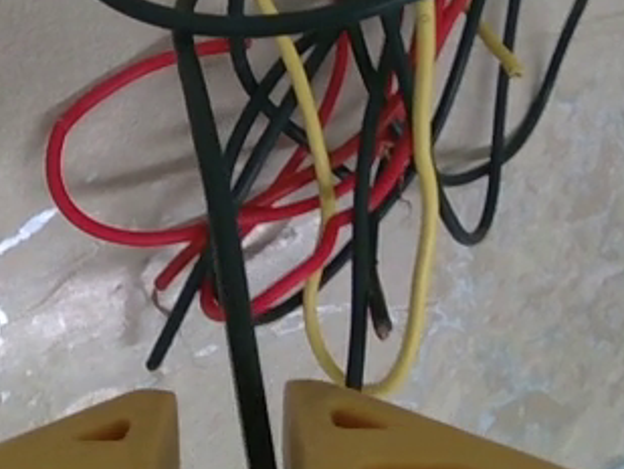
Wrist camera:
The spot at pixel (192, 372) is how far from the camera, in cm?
18.9 cm, roughly.
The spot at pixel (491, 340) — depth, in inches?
Approximately 9.5 in.
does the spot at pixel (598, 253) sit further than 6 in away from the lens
Yes
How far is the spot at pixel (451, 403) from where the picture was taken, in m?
0.238 m.
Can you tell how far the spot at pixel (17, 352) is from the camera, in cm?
The depth is 16.4 cm.
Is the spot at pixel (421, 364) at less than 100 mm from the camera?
No
